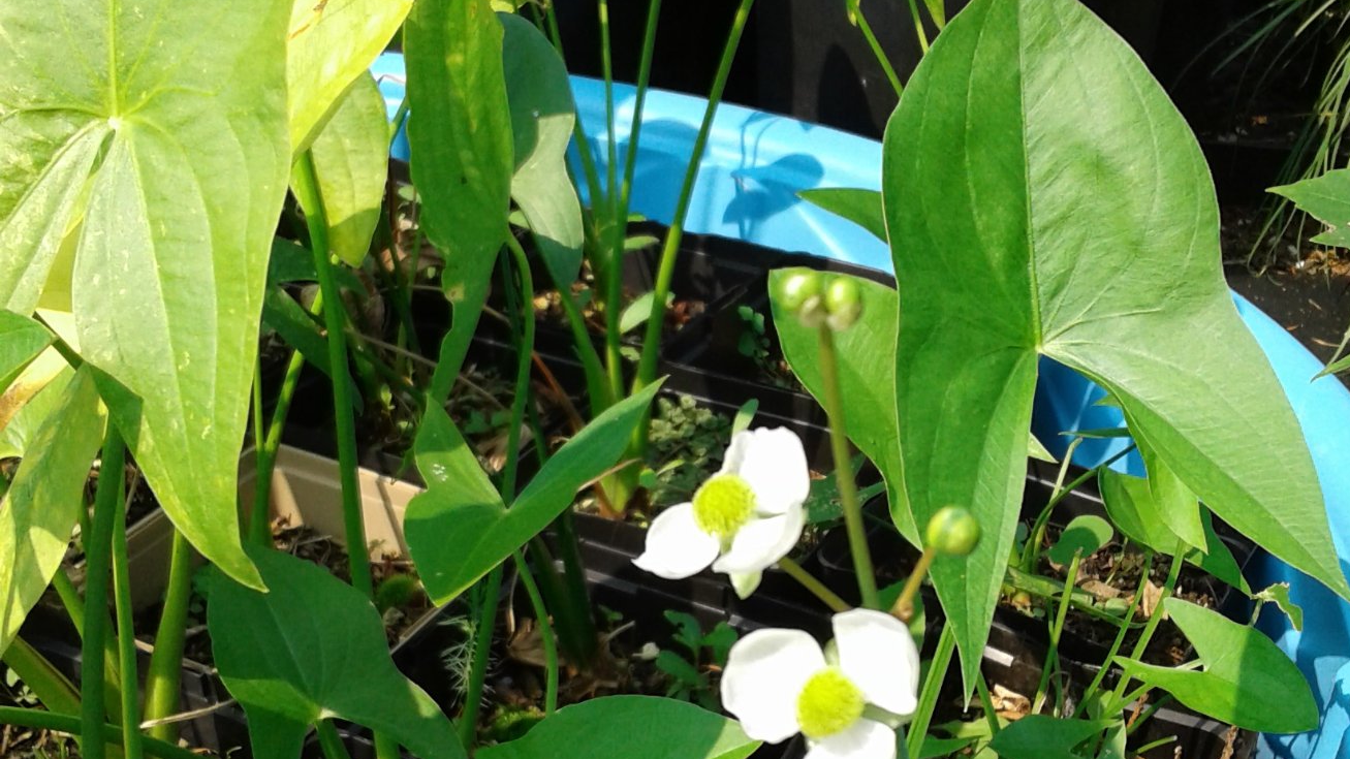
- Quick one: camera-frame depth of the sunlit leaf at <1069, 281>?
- 28.5 in
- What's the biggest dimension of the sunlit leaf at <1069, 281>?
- 8.1 in
